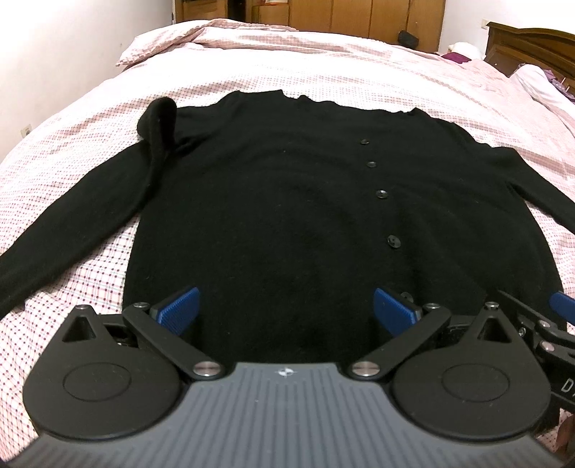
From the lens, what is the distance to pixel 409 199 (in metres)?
0.243

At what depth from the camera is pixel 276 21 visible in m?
2.102

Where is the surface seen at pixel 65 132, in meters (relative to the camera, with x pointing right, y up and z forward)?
(-0.417, 0.186, 0.351)

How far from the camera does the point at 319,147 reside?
302 mm

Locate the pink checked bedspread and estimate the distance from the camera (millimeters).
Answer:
(323, 61), 689 millimeters

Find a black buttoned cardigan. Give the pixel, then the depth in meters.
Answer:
(280, 201), 0.232 meters

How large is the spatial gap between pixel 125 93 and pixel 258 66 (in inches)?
13.23

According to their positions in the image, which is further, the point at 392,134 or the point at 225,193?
the point at 392,134

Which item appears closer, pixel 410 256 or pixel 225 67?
pixel 410 256

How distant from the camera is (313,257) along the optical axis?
0.194m

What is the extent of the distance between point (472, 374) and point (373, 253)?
15.2cm

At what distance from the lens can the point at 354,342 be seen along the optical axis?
0.154 m

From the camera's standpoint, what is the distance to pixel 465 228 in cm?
22.3

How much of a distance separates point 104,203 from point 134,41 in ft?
3.535

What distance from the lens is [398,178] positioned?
0.870 ft

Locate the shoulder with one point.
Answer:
(160,115)

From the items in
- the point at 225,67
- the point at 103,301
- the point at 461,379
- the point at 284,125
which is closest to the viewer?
the point at 461,379

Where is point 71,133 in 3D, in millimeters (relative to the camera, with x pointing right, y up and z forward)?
(-402, 182, 356)

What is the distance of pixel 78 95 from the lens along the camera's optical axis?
4.193ft

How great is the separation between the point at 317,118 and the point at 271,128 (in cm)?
8.3

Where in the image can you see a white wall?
[54,54]
